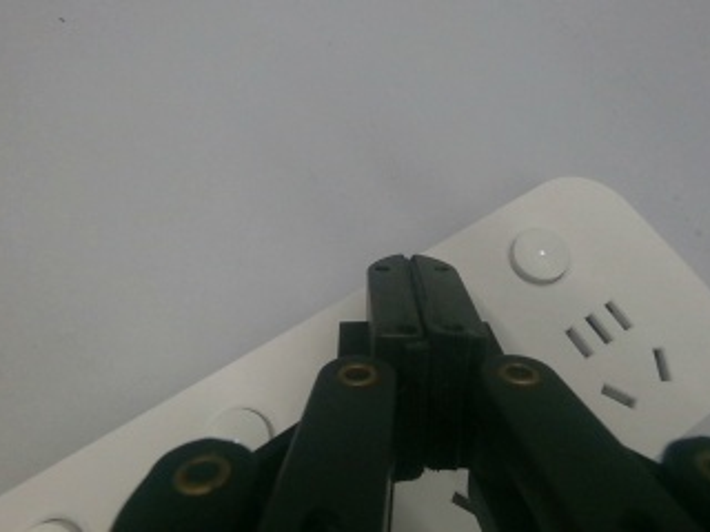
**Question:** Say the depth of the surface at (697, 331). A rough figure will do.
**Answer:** Approx. 11 cm

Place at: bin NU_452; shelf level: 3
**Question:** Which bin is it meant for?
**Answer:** It is meant for bin NU_452.

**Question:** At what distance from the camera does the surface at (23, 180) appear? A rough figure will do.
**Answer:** Approx. 17 cm

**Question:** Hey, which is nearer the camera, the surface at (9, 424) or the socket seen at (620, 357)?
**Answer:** The socket seen at (620, 357)

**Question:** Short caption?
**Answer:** Robot gripper above a white power strip

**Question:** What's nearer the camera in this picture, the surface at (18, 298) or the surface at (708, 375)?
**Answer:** The surface at (708, 375)

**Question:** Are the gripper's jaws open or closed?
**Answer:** Closed

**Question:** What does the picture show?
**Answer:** A dark gripper reaches over a white power strip with round buttons, set on a plain pale surface.

